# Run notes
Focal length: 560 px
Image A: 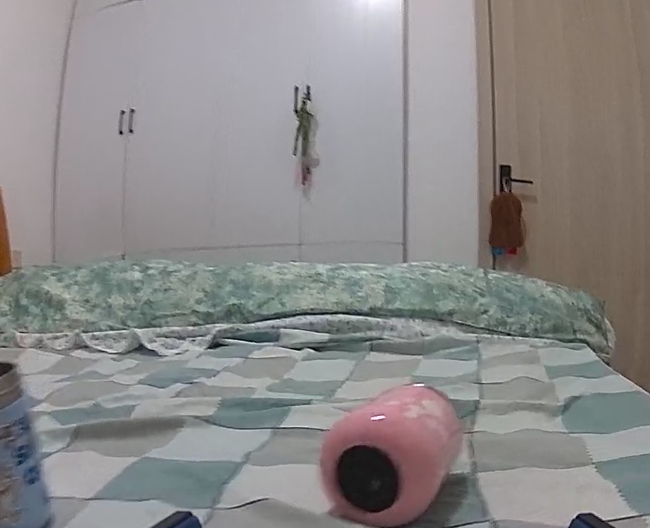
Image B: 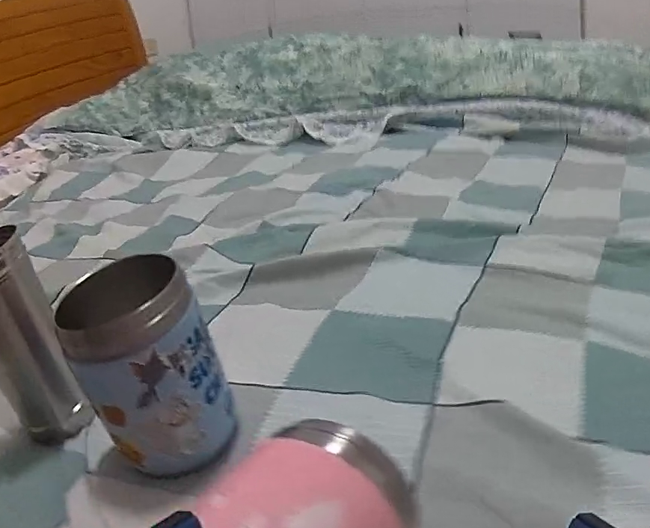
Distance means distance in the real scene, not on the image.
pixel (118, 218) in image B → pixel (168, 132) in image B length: 42 cm.
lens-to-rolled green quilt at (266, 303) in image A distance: 116 cm.
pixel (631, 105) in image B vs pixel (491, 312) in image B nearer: Pixel (491, 312) in image B.
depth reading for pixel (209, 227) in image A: 246 cm.
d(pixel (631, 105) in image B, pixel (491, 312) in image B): 66 cm.
